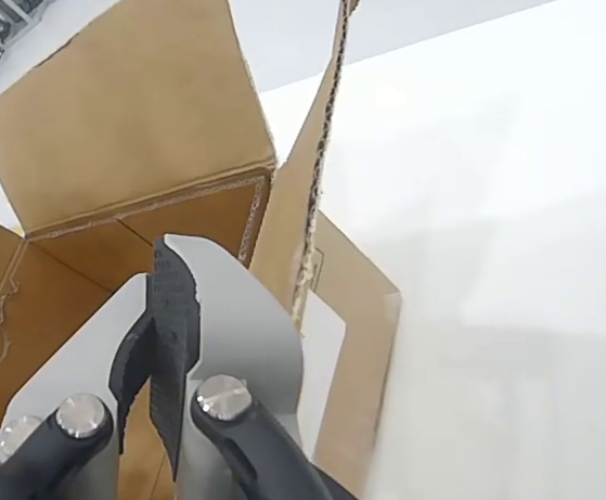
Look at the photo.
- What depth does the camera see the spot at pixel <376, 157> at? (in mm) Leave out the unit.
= 486
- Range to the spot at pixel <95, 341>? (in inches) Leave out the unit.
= 3.9
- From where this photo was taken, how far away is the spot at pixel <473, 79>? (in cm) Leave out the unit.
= 47.1
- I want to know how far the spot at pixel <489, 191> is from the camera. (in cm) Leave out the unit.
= 40.9
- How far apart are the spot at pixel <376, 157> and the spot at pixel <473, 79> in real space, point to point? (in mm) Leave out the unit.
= 95
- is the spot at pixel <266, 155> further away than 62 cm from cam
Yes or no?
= no
